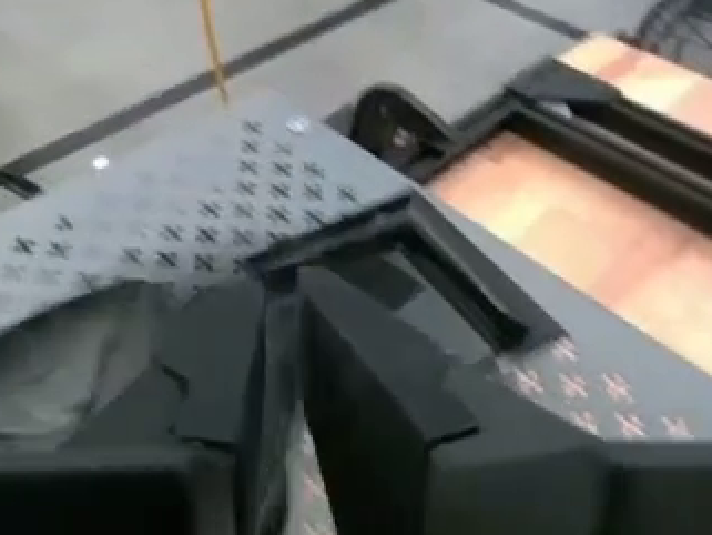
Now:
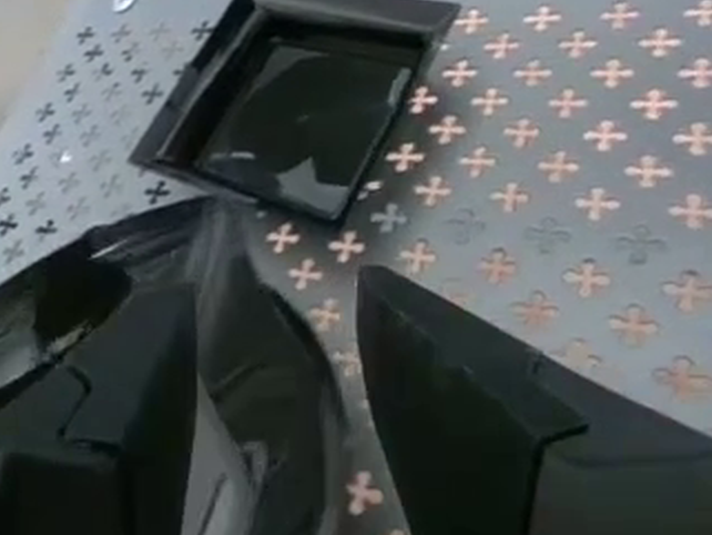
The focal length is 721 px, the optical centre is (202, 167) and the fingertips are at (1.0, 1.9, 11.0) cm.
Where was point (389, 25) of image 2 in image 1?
[496, 305]
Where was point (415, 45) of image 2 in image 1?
[506, 332]
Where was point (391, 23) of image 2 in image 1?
[498, 305]
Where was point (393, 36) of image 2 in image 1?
[493, 312]
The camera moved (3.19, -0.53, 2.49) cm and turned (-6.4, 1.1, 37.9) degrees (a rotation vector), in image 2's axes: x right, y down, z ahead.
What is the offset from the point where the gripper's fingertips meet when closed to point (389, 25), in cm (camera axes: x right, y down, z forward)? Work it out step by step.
Same point in image 1: (496, 305)
Lens distortion: small
Corrected for the turn = (496, 305) rotated by (6.4, -1.1, -37.9) degrees = (478, 25)
Disparity in x = 478 - 389 = 89 px
Pixels from centre = 478 - 202 = 276 px
Depth = (focal length * move right - pixels from centre * move ahead) / disparity = (721 * 3.19 - 276 * 2.49) / 89 = (2299.99 - 687.24) / 89 = 1612.75 / 89 = 18.1 cm
Right of the camera = (x - centre x) * depth / focal length = (389 - 202) * 18.1 / 721 = 4.7 cm
Down from the camera = (y - centre y) * depth / focal length = (25 - 167) * 18.1 / 721 = -3.6 cm
Offset = (right, down, depth) - fingertips = (4.7, -3.6, 18.1) - (1.0, 1.9, 11.0) = (3.7, -5.5, 7.1) cm
If I closed now, would that point be between the fingertips? no
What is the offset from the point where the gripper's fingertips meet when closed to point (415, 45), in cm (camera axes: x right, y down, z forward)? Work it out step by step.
Same point in image 1: (506, 332)
Lens distortion: small
Corrected for the turn = (506, 332) rotated by (6.4, -1.1, -37.9) degrees = (501, 41)
Disparity in x = 501 - 415 = 86 px
Pixels from centre = 501 - 202 = 299 px
Depth = (focal length * move right - pixels from centre * move ahead) / disparity = (721 * 3.19 - 299 * 2.49) / 86 = (2299.99 - 744.51) / 86 = 1555.48 / 86 = 18.1 cm
Right of the camera = (x - centre x) * depth / focal length = (415 - 202) * 18.1 / 721 = 5.3 cm
Down from the camera = (y - centre y) * depth / focal length = (45 - 167) * 18.1 / 721 = -3.1 cm
Offset = (right, down, depth) - fingertips = (5.3, -3.1, 18.1) - (1.0, 1.9, 11.0) = (4.3, -5.0, 7.1) cm
If I closed now, would that point be between the fingertips? no
